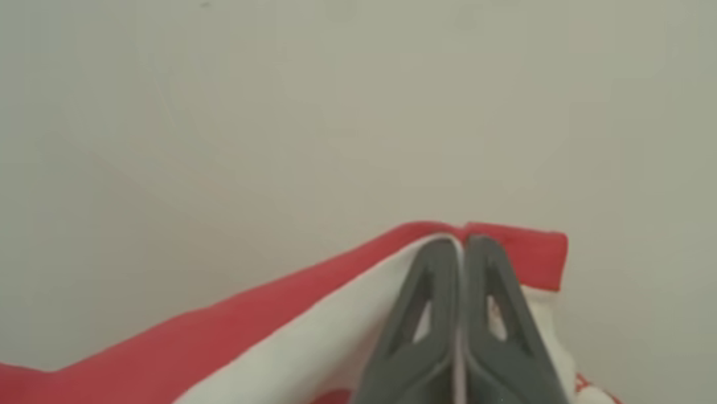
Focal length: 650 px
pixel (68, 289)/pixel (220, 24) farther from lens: pixel (68, 289)
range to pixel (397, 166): 27.8cm
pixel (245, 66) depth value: 28.2cm
